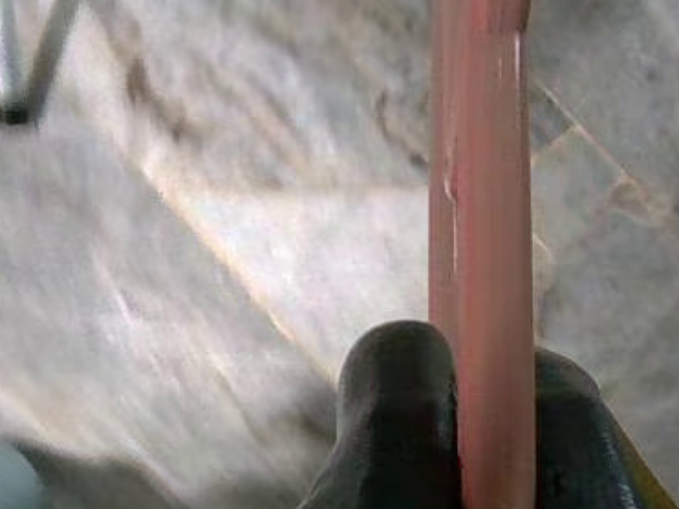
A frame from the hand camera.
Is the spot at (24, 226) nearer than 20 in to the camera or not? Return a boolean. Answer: False
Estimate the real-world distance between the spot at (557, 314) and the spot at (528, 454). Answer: Around 23.2 in.
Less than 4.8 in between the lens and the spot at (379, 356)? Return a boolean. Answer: True
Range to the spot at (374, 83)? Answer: Around 26.2 in.
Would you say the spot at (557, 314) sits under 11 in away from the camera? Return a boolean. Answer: False
